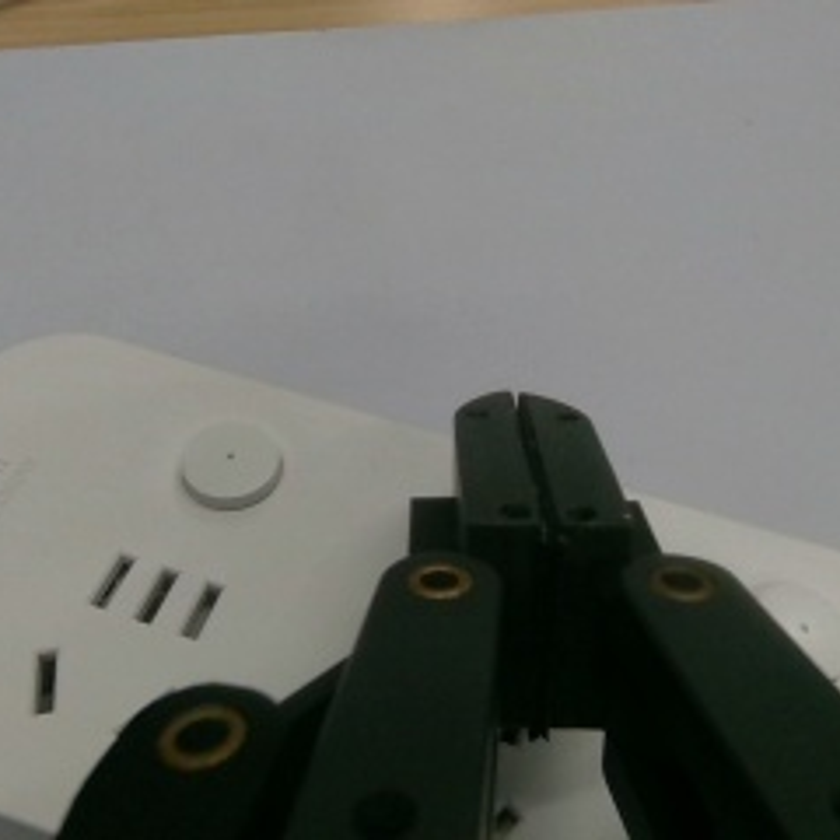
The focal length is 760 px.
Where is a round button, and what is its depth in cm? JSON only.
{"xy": [229, 463], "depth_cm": 11.0}
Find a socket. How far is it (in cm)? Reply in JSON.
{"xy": [155, 596], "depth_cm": 10.0}
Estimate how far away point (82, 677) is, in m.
0.091
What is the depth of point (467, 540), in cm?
7.7
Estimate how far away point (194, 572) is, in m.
0.101
